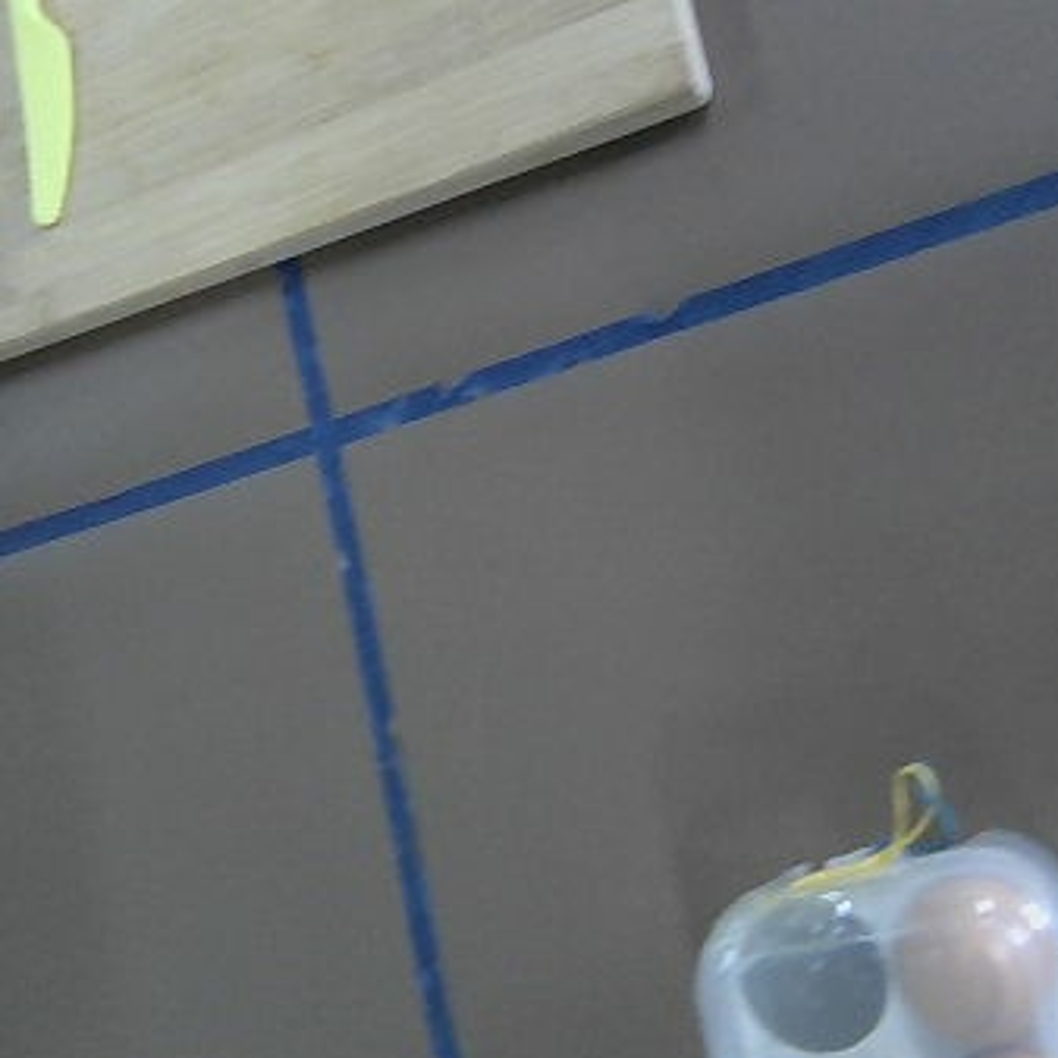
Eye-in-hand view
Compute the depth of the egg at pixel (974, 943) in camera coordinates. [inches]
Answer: 14.7
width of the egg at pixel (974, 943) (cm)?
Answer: 4.3
